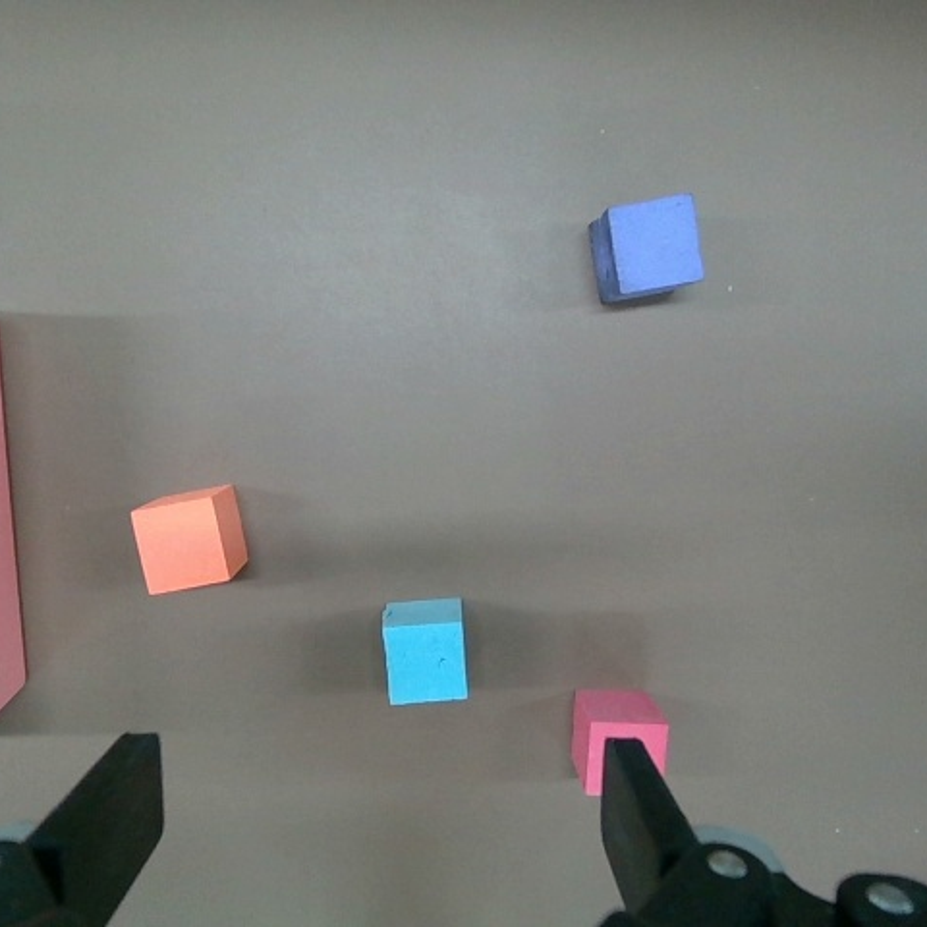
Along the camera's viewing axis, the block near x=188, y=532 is 20.8 inches out.
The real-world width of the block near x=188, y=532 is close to 2.9 inches.
